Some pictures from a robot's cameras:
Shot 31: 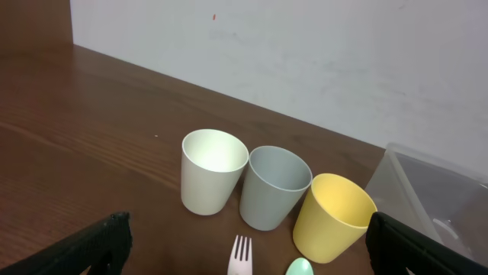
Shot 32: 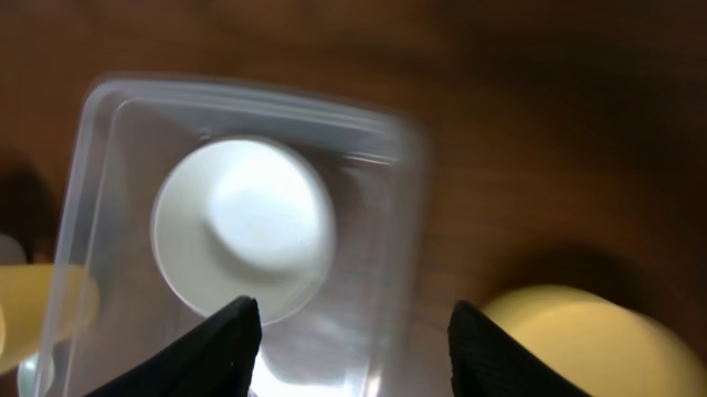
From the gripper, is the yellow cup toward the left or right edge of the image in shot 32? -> left
